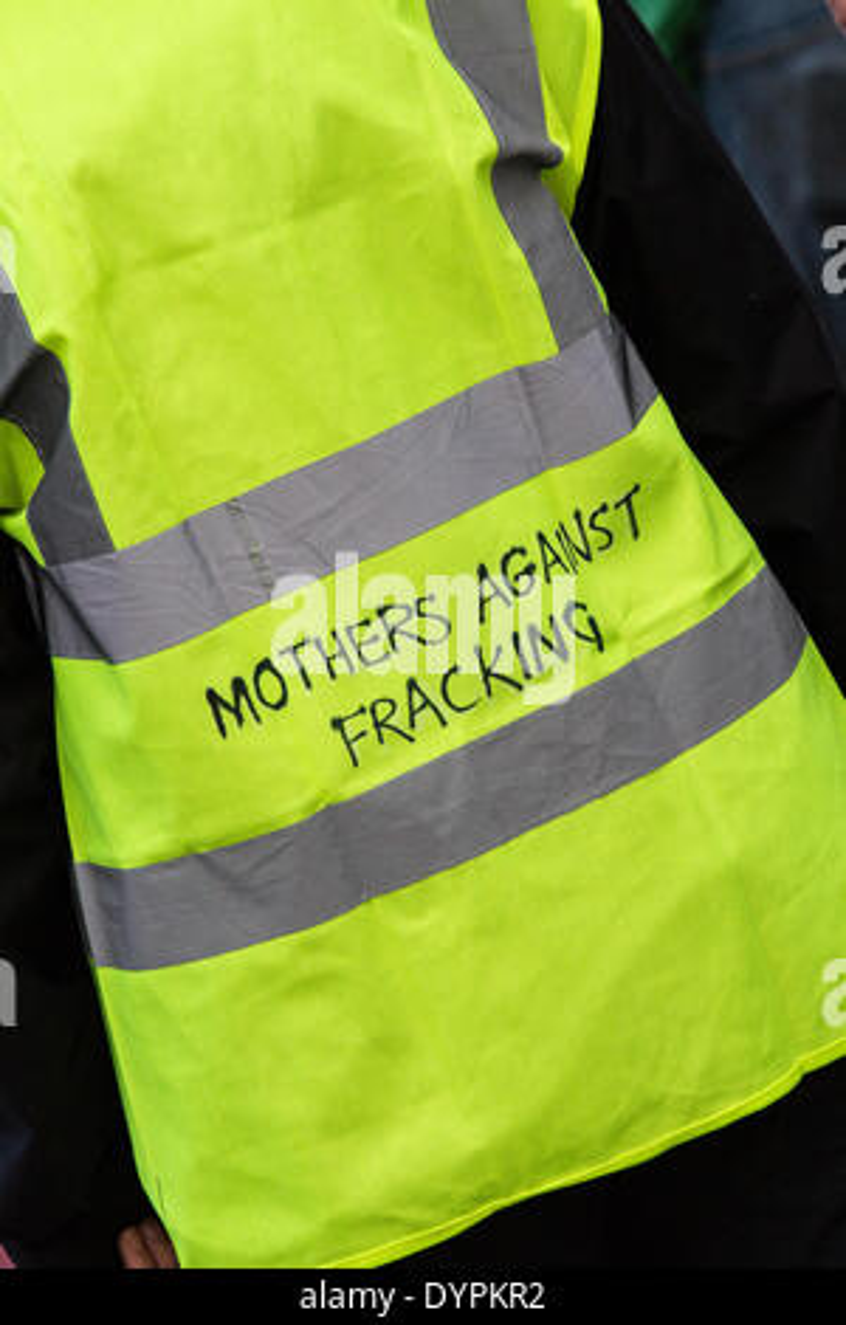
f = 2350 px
The span of the reflective tape seen at [449, 796] from edge to edge is 0.06 m.
